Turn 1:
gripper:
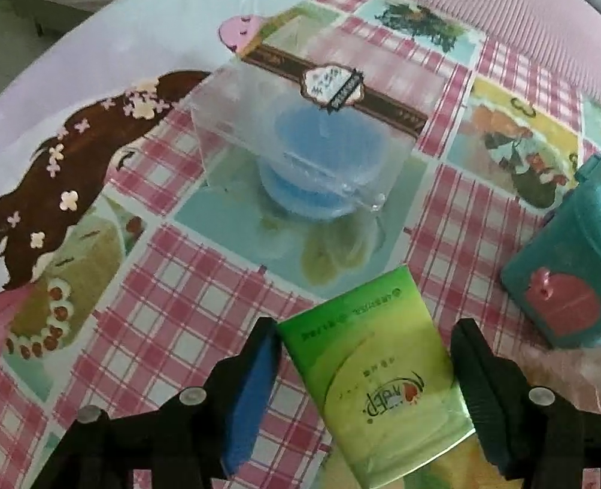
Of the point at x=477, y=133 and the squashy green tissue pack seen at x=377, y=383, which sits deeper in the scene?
point at x=477, y=133
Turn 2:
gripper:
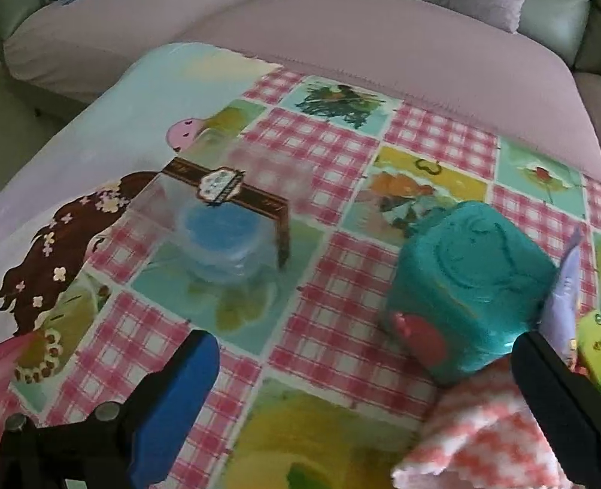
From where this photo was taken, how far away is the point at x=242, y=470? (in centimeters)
18.8
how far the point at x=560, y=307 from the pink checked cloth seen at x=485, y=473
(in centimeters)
10.5
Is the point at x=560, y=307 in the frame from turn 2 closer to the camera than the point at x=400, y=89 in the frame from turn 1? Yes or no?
yes
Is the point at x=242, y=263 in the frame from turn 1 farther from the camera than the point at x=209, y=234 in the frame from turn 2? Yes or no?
no
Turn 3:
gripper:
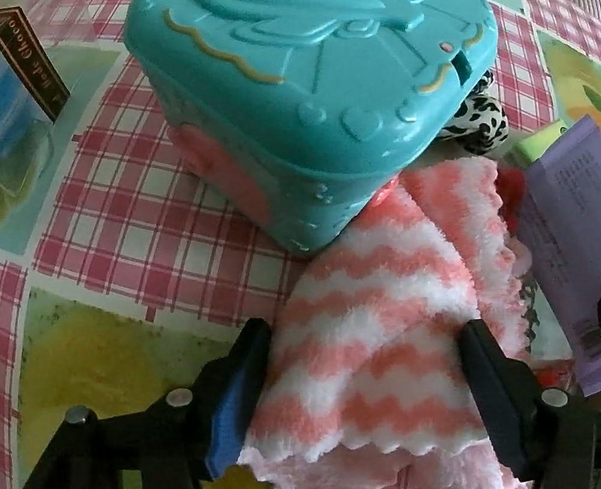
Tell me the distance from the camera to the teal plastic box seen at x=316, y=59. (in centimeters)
5.9
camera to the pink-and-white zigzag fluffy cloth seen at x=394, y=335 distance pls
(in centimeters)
9.8
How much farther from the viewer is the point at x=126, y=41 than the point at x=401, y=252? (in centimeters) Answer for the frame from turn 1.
5.4
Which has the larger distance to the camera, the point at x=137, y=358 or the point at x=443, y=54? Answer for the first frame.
point at x=443, y=54
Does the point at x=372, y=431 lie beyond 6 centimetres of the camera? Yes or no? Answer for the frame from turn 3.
yes
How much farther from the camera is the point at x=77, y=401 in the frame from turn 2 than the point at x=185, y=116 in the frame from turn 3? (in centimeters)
12.0
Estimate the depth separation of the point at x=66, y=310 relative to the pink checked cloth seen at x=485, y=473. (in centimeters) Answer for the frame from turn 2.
8.5
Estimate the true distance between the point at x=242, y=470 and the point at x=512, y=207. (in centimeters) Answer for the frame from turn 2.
32.0
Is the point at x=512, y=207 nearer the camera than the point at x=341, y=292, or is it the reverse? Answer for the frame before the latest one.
point at x=341, y=292
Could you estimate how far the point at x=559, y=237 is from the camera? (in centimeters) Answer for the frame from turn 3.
11.6
